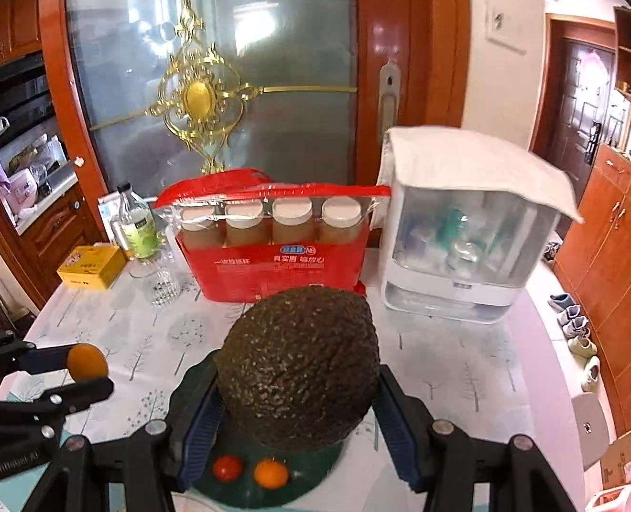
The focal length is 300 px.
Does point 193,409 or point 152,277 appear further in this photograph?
point 152,277

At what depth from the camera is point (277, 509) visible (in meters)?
0.247

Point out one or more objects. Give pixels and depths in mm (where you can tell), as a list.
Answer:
- green plate (245, 495): 250 mm
- glass (164, 287)

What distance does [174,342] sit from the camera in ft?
1.432

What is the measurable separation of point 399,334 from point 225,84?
1.781ft

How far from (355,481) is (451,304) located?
1.064 feet

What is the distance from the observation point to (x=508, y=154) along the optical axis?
31.6 cm

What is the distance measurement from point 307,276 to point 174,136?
0.411 m

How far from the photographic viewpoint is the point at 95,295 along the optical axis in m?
0.518

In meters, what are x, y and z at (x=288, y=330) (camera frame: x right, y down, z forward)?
(-0.009, 0.023, 0.089)

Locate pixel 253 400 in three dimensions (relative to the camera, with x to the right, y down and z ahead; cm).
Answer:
(-2.0, 4.6, 8.3)

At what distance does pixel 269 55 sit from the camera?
430 millimetres

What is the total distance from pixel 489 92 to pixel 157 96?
0.626 metres

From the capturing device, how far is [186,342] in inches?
17.27

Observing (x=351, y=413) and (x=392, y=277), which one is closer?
(x=351, y=413)

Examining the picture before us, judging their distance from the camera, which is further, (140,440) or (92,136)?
(92,136)

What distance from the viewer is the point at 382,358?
419 millimetres

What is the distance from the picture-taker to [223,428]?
324 millimetres
